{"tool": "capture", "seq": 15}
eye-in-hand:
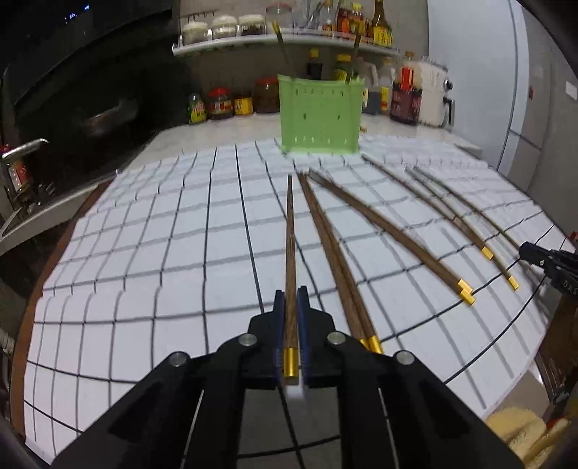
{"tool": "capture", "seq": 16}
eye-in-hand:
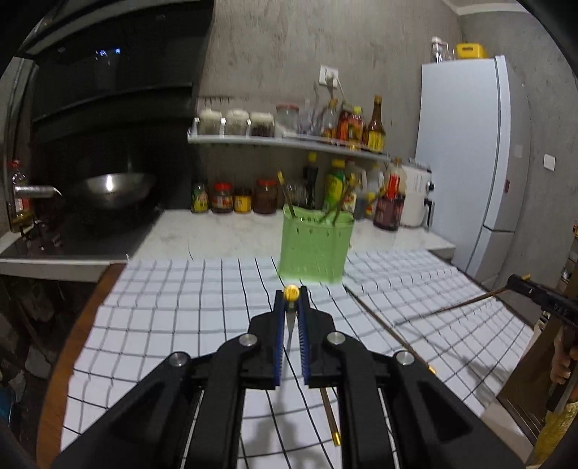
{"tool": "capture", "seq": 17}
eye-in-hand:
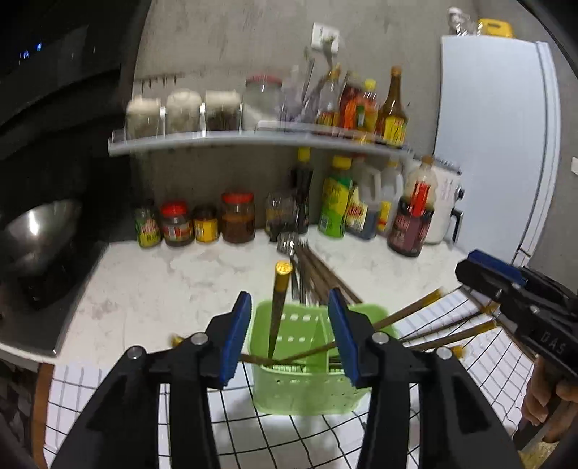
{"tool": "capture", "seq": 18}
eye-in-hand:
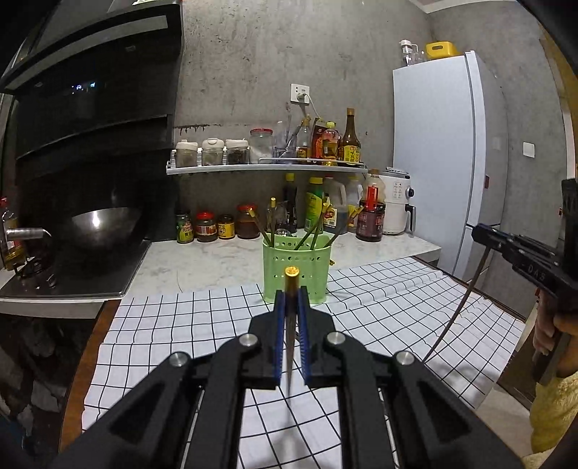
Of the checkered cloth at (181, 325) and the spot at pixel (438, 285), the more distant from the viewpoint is the spot at pixel (438, 285).
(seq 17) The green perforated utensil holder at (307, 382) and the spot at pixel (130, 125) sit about five hundred thirty-seven millimetres from each other.
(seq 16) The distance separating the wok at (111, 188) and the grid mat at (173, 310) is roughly six hundred thirty-six millimetres.
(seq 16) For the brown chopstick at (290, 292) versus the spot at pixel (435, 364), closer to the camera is the brown chopstick at (290, 292).
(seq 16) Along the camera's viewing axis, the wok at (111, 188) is six hundred thirteen millimetres out.
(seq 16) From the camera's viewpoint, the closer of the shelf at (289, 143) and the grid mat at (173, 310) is the grid mat.
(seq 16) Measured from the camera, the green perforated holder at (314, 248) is four hundred twenty-nine millimetres away.
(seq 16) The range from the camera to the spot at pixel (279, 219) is eight hundred thirteen millimetres.
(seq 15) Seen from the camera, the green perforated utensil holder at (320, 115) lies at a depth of three hundred twelve millimetres.
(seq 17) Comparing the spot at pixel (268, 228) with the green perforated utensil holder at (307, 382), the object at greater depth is the spot at pixel (268, 228).
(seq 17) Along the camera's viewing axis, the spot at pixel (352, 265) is five hundred forty-one millimetres out.
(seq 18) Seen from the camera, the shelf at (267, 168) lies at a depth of seven hundred forty-three millimetres.
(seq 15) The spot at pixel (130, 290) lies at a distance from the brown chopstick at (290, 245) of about one hundred forty-one millimetres.
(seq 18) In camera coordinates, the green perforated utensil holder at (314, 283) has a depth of four hundred fifty-seven millimetres.
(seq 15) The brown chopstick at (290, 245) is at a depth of one hundred eighty-one millimetres.
